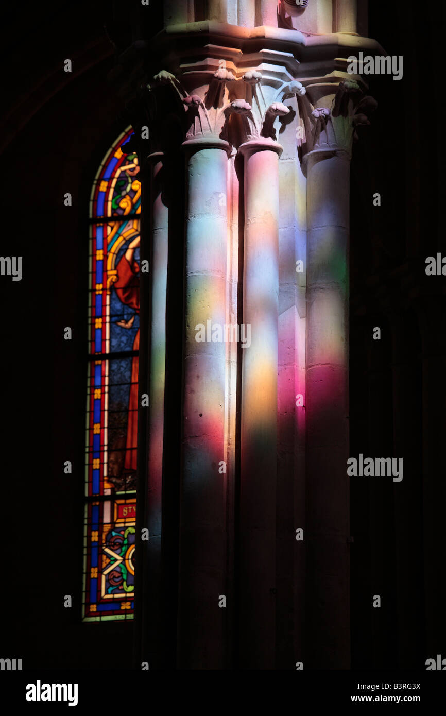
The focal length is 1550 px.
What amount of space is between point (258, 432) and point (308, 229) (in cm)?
124

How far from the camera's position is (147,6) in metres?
8.81

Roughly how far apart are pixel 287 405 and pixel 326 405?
0.21m

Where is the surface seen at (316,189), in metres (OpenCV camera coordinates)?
(0.51, -0.93, 8.50)

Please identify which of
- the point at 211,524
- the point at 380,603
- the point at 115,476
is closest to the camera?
the point at 211,524

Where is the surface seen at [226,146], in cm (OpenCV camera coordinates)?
(2, -114, 831)

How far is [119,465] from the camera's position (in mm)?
14711

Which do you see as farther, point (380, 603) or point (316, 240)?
point (380, 603)

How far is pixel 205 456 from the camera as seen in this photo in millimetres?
7941

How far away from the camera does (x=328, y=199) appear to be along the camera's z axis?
27.8 ft

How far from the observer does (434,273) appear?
11.8 metres

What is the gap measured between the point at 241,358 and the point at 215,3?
1.97 metres

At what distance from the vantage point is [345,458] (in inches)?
324

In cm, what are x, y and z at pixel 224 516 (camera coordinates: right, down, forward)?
(1, 81, 792)

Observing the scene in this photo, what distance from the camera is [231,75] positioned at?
8297 millimetres

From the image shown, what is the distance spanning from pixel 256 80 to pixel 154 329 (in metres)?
1.45

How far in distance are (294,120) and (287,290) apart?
993 mm

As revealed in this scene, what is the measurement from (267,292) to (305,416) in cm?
70

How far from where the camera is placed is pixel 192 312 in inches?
319

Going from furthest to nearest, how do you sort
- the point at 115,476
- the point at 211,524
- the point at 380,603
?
the point at 115,476 > the point at 380,603 > the point at 211,524

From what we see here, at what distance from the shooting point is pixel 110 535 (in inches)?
571

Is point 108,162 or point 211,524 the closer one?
point 211,524

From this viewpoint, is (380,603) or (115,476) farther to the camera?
(115,476)
